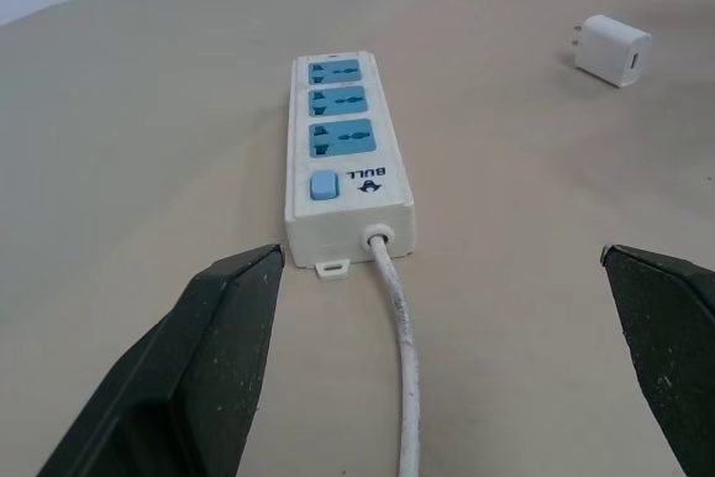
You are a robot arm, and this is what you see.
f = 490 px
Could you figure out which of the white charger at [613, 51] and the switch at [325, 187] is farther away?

The white charger.

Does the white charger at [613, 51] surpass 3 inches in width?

No.

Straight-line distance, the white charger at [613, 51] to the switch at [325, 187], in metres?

Roughly 0.229 metres.

